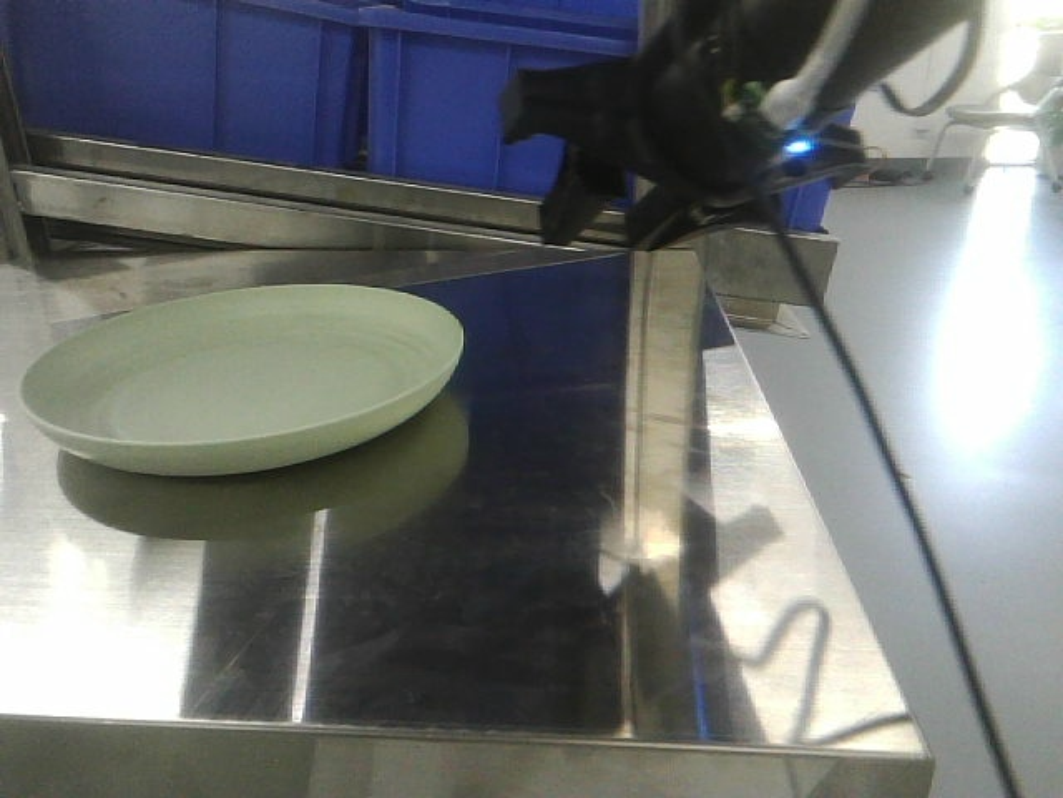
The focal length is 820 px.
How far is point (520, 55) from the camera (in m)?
0.76
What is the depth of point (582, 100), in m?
0.30
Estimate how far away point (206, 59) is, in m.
0.82
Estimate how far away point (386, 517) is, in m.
0.39
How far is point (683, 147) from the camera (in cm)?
29.4
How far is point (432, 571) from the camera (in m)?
0.31
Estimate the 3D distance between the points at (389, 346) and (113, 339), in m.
0.16
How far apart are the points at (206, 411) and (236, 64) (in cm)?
54.3
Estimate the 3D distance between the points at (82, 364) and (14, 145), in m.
0.46
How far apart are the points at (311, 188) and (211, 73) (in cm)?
17.6
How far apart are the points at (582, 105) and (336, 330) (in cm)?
28.1
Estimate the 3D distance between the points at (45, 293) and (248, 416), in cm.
49.6
